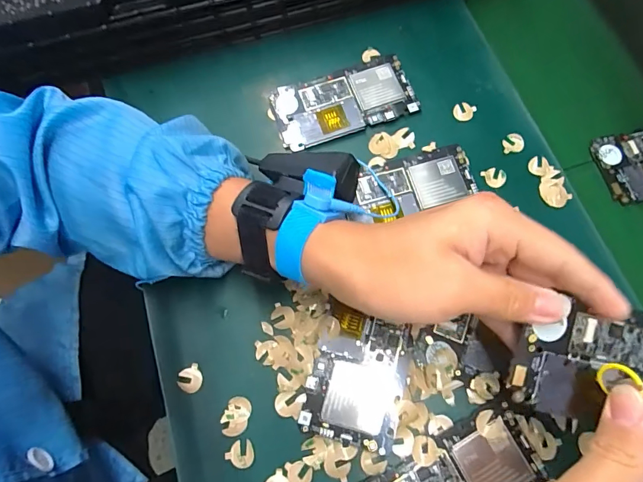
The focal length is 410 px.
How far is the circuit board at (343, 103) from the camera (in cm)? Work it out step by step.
Edges: (276, 126), (409, 81)
Actual size ≈ 12.8 cm
Size in the image = √((409 - 276)² + (126 - 81)²) = 140 px
Distance from the camera = focal length · actual size / size in the image = 410 · 12.8 / 140 = 37.5 cm
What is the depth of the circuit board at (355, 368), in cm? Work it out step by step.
Edges: (378, 319), (340, 441)
Actual size ≈ 9.1 cm
Size in the image = √((378 - 340)² + (441 - 319)²) = 128 px
Distance from the camera = focal length · actual size / size in the image = 410 · 9.1 / 128 = 29.1 cm
